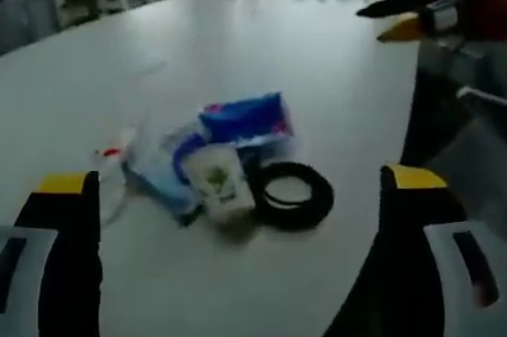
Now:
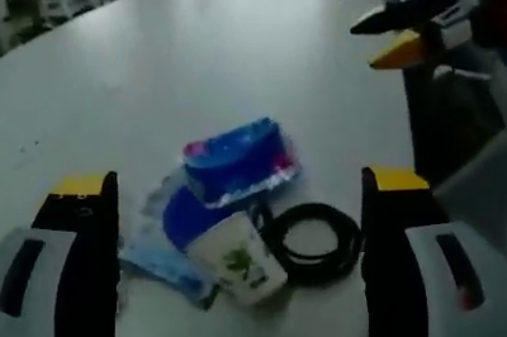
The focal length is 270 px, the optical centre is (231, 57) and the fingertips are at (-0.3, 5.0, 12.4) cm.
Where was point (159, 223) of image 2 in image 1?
[169, 158]
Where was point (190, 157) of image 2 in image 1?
[206, 112]
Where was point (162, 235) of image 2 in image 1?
[170, 167]
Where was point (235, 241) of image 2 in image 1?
[218, 159]
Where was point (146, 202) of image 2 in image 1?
[162, 139]
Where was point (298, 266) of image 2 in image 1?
[273, 209]
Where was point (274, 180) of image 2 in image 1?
[269, 138]
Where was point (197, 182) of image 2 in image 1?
[207, 129]
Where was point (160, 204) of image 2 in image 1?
[173, 144]
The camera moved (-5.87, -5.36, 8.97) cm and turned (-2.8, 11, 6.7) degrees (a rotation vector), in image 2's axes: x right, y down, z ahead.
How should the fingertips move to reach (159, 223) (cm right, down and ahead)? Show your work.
In image 1: (169, 158)
Lens distortion: too large to triangulate
Depth ≈ 26.4 cm
Right of the camera ≈ -8.5 cm
Down from the camera ≈ 19.4 cm
Offset = (right, down, depth) − fingertips = (-8.5, 19.4, 26.4) − (-0.3, 5.0, 12.4) = (-8.2, 14.4, 14.0) cm
Between the fingers? no
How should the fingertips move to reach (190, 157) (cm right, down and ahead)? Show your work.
In image 1: (206, 112)
Lens distortion: too large to triangulate
Depth ≈ 33.4 cm
Right of the camera ≈ -5.4 cm
Down from the camera ≈ 13.1 cm
Offset = (right, down, depth) − fingertips = (-5.4, 13.1, 33.4) − (-0.3, 5.0, 12.4) = (-5.1, 8.1, 21.0) cm
Between the fingers? no
